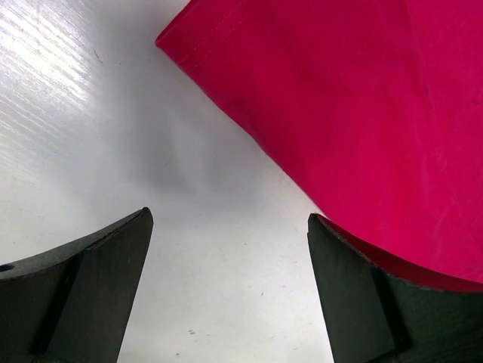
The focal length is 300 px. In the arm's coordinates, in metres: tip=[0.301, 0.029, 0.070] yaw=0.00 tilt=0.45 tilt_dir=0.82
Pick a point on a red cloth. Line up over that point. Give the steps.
Red cloth: pixel (359, 94)
Spot straight below the gripper: (204, 162)
Error right in the image ≈ 0.109 m
Error up in the image ≈ 0.039 m
Image right, in the arm's axes = (cos(yaw), sin(yaw)) = (cos(0.00), sin(0.00)) = (1.000, 0.000)
Image up, in the arm's axes = (-sin(yaw), cos(yaw)) = (0.000, 1.000)
Move = error right * image right + error up * image up = 0.109 * (1.000, 0.000) + 0.039 * (0.000, 1.000) = (0.109, 0.039) m
New position = tip + move = (0.301, 0.029) + (0.109, 0.039) = (0.410, 0.068) m
Distance to move = sqrt(0.109^2 + 0.039^2) = 0.116 m
Lined up to begin with (within 0.02 m)? 0.116 >= 0.02, so no
